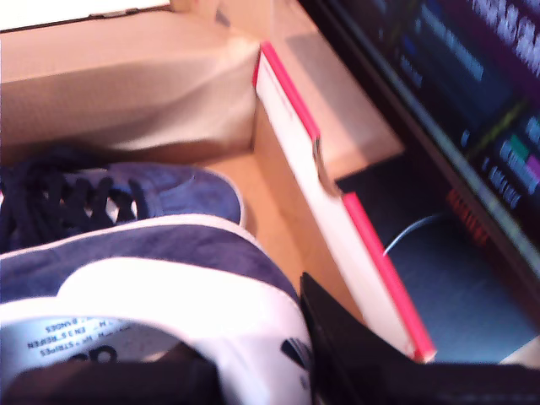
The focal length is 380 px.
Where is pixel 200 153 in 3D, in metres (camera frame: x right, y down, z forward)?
(-0.060, -0.039, 0.308)

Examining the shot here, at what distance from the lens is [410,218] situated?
336 millimetres

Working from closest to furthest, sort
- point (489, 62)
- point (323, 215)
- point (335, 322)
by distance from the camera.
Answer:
point (335, 322)
point (489, 62)
point (323, 215)

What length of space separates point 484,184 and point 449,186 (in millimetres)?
22

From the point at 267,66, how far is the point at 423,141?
107 millimetres

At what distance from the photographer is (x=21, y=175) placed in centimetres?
23.5

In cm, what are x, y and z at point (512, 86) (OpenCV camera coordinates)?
(10.7, -5.2, 17.3)

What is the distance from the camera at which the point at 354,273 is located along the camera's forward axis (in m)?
0.21

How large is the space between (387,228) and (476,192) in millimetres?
125

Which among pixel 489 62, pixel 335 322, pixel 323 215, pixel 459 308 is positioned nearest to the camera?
pixel 335 322

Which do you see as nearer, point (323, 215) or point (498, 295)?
point (323, 215)

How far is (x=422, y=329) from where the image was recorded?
17.6 centimetres

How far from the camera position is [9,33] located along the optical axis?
34.4 cm

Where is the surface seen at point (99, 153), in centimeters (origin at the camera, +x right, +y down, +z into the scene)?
(-12.2, -3.4, 26.8)

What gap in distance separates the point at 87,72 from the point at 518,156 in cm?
22.9

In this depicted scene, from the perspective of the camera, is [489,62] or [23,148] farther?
[23,148]

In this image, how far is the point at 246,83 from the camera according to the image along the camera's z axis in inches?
10.30

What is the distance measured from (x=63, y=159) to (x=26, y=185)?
0.089 ft

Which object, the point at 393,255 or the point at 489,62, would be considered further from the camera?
the point at 393,255

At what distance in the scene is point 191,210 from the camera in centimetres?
25.6

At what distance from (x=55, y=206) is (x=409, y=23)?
0.755ft

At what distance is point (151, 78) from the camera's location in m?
0.23

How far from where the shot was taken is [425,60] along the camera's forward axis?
0.21 metres
